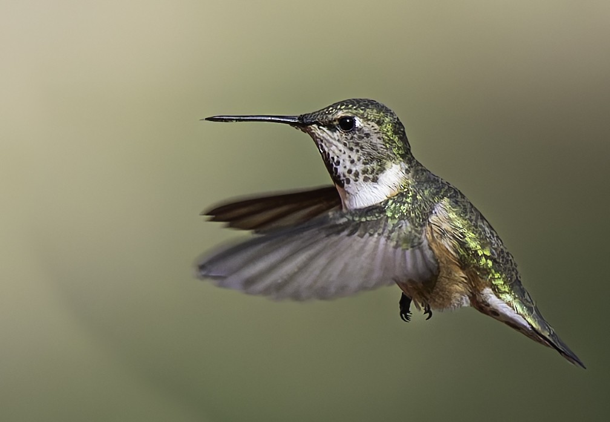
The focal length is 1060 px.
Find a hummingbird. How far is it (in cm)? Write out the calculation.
Pixel: (374, 230)
Edge pixels: (209, 120), (581, 361)
Apparent size = √((581 − 209)² + (361 − 120)²) = 443 px
Real size ≈ 7.6 cm
Depth = focal length × real size ÷ apparent size = 1060 × 7.6 ÷ 443 = 18.2 cm
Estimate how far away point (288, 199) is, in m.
0.204
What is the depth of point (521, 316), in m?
0.193
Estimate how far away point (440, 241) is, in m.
0.185
